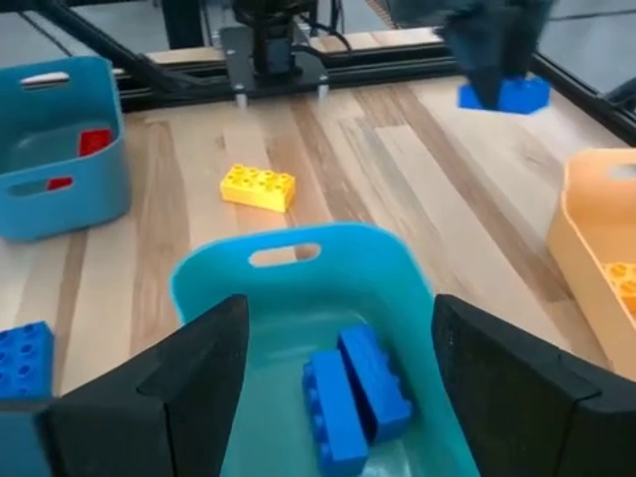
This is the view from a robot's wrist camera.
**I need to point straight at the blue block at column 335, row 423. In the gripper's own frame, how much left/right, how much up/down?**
Right 0.008 meters and down 0.119 meters

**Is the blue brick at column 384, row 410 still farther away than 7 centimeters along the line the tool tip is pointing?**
Yep

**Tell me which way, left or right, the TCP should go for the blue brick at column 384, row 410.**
Right

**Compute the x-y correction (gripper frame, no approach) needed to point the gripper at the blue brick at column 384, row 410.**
Right 0.036 meters and down 0.116 meters

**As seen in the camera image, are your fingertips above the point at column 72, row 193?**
Nope

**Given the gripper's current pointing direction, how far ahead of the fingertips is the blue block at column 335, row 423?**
Approx. 0.088 meters

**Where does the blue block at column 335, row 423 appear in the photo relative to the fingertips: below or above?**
Below

